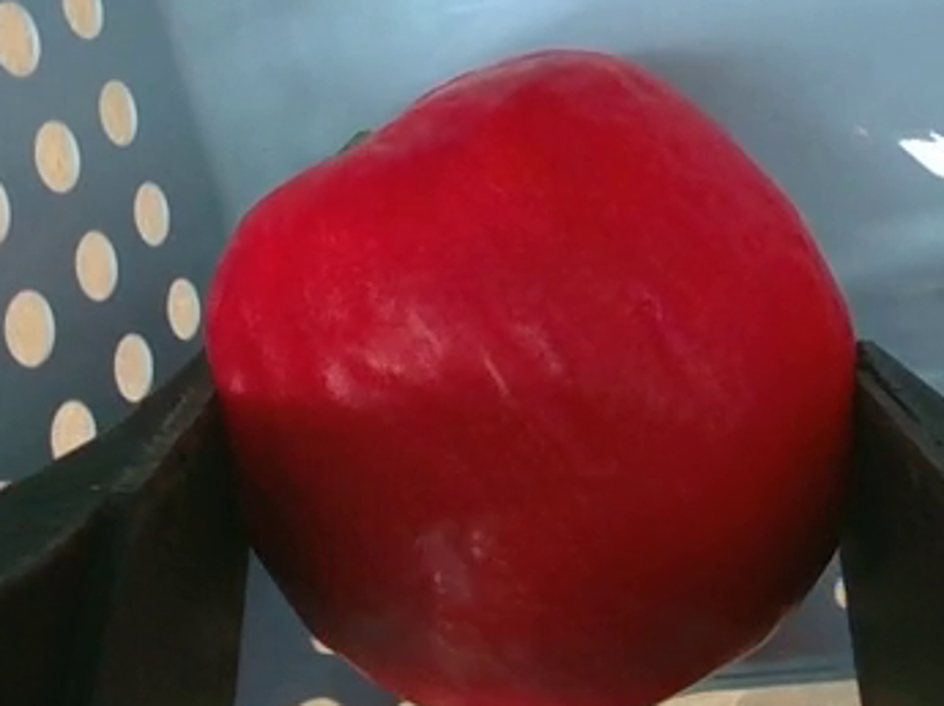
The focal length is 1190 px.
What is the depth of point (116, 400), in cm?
14.8
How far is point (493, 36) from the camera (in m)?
0.170
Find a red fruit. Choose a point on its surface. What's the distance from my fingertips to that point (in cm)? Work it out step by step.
Where the fingertips would meet: at (553, 394), depth: about 14.8 cm
Red fruit: at (534, 329), depth: about 10.7 cm
Forward = object depth - fingertip depth = 10.7 - 14.8 = -4.1 cm
Right of the fingertips: about -0.1 cm
Down from the fingertips: about -1.3 cm
Distance = sqrt(forward^2 + right^2 + down^2) = sqrt((-4.1)^2 + (-0.1)^2 + (-1.3)^2) = 4.3 cm
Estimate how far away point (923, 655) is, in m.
0.113
